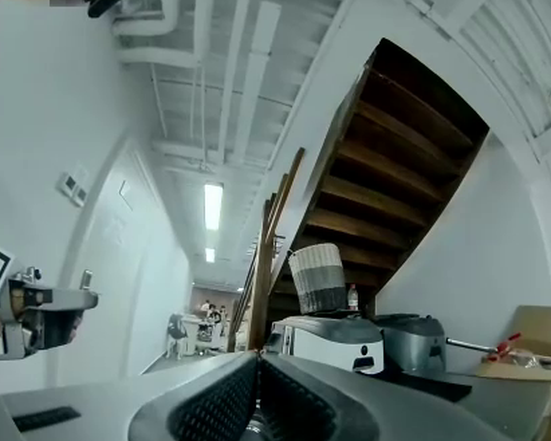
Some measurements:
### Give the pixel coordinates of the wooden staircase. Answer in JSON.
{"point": [402, 158]}

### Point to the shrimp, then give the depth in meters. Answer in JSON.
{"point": null, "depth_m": null}

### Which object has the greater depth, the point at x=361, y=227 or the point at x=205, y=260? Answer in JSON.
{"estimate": "point at x=205, y=260"}

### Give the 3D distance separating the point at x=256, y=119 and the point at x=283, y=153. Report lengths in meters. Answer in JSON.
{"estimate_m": 0.37}

